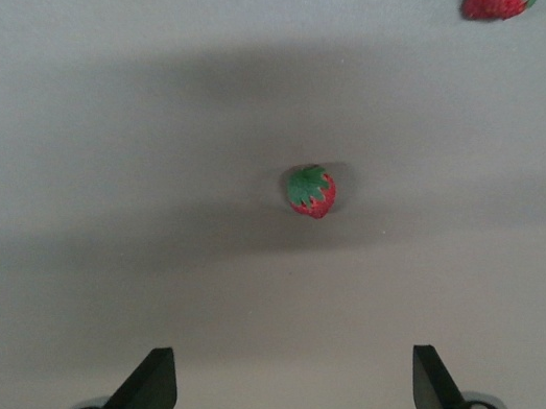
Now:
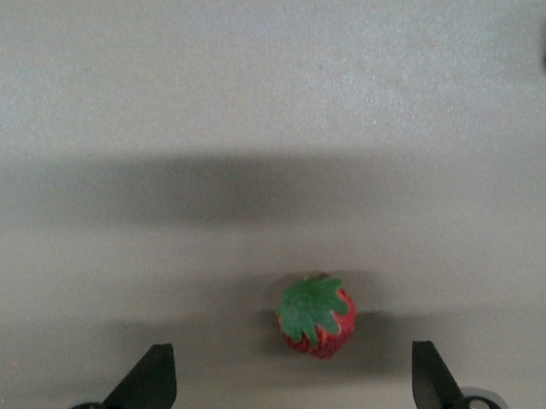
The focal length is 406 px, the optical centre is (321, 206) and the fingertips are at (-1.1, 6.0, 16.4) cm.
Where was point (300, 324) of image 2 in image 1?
[299, 195]
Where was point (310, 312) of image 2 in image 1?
[305, 188]
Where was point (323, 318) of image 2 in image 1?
[313, 192]
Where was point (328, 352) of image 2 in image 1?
[319, 213]
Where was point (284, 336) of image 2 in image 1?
[290, 203]
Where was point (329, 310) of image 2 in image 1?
[317, 186]
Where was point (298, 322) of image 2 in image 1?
[298, 195]
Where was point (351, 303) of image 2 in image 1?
[332, 182]
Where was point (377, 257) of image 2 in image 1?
[350, 153]
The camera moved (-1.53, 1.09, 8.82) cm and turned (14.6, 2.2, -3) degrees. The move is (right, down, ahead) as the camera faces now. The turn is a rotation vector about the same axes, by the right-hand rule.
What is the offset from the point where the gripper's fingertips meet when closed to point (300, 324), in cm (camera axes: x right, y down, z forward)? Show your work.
Same point in image 1: (299, 195)
Lens distortion: small
Corrected for the turn = (299, 195) rotated by (-14.6, -2.2, 3) degrees = (280, 299)
Disparity in y = 299 - 324 = -25 px
Pixels from centre = 299 - 206 = 93 px
Depth = (focal length × move down - pixels from centre × move ahead) / disparity = (406 × 1.09 - 93 × 8.82) / (-25) = (442.54 - 820.26) / (-25) = -377.72 / (-25) = 15.1 cm
Right of the camera = (x - centre x) × depth / focal length = (300 - 321) × 15.1 / 406 = -0.8 cm
Down from the camera = (y - centre y) × depth / focal length = (324 - 206) × 15.1 / 406 = 4.4 cm
Offset = (right, down, depth) - fingertips = (-0.8, 4.4, 15.1) - (-1.1, 6.0, 16.4) = (0.3, -1.6, -1.3) cm
If I closed now, would that point be between the fingertips? maybe
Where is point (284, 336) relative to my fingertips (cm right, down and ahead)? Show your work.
Same point in image 1: (290, 203)
Lens distortion: small
Corrected for the turn = (290, 203) rotated by (-14.6, -2.2, 3) degrees = (270, 307)
Disparity in y = 307 - 336 = -29 px
Pixels from centre = 307 - 206 = 101 px
Depth = (focal length × move down - pixels from centre × move ahead) / disparity = (406 × 1.09 - 101 × 8.82) / (-29) = (442.54 - 890.82) / (-29) = -448.28 / (-29) = 15.5 cm
Right of the camera = (x - centre x) × depth / focal length = (284 - 321) × 15.5 / 406 = -1.4 cm
Down from the camera = (y - centre y) × depth / focal length = (336 - 206) × 15.5 / 406 = 5.0 cm
Offset = (right, down, depth) - fingertips = (-1.4, 5.0, 15.5) - (-1.1, 6.0, 16.4) = (-0.3, -1.0, -0.9) cm
If I closed now, would that point be between the fingertips? maybe
